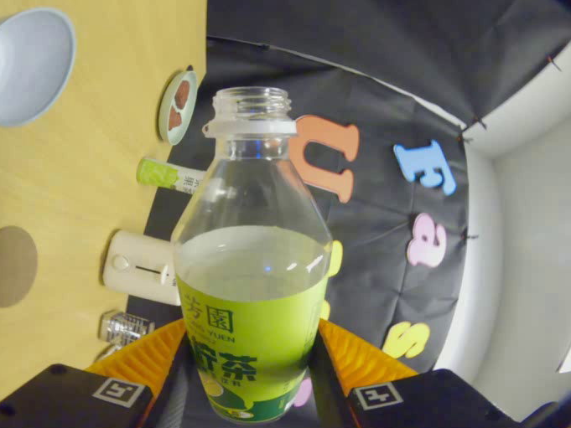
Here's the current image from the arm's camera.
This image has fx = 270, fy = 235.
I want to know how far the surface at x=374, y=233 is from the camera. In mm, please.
The camera is 934 millimetres from the surface at x=374, y=233.
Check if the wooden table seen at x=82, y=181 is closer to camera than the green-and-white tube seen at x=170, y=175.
Yes.
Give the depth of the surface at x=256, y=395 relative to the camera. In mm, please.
100 millimetres, roughly.
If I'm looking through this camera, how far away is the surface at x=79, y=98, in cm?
Depth: 24.2 centimetres.
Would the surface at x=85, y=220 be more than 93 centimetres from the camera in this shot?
No.
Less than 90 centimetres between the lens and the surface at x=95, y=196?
Yes.
